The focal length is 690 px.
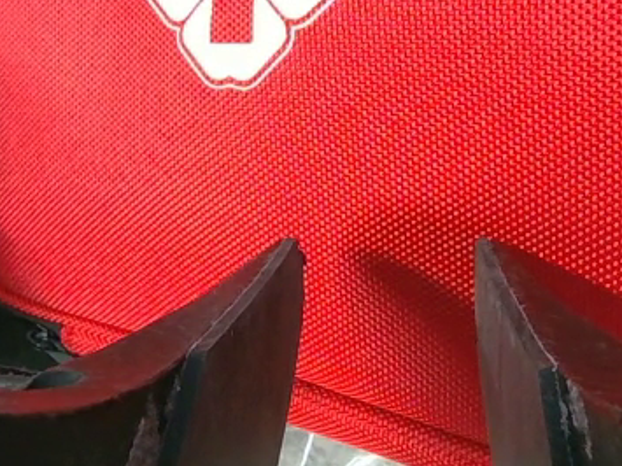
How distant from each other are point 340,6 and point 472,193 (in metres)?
0.050

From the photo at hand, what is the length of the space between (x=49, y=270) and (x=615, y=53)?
0.178 m

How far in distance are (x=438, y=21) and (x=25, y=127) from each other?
13.8 centimetres

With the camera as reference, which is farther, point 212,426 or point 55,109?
point 55,109

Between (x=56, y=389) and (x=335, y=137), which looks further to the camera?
(x=335, y=137)

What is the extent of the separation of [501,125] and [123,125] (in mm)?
107

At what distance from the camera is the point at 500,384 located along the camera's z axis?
106 mm

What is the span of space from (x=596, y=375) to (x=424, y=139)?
7.7 cm

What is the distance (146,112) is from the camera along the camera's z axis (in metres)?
0.187

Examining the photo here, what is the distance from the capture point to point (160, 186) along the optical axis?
18.9 cm

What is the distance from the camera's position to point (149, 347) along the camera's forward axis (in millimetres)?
93

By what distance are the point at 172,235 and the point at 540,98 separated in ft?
0.346

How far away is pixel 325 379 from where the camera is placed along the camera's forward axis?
0.576ft

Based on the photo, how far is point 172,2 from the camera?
0.574ft

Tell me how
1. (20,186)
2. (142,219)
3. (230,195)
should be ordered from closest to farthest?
(230,195) < (142,219) < (20,186)

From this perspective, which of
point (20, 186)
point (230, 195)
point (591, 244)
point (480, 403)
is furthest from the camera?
point (20, 186)

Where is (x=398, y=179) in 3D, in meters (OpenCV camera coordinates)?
(0.019, -0.012, 0.148)

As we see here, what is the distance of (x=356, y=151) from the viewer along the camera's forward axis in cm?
15.2

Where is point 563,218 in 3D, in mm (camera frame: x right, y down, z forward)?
(49, -3, 130)

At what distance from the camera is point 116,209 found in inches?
7.90

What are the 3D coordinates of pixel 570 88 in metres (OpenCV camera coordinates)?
(0.049, -0.027, 0.124)

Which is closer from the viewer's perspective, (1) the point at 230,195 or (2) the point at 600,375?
(2) the point at 600,375

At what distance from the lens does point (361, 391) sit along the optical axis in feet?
0.560
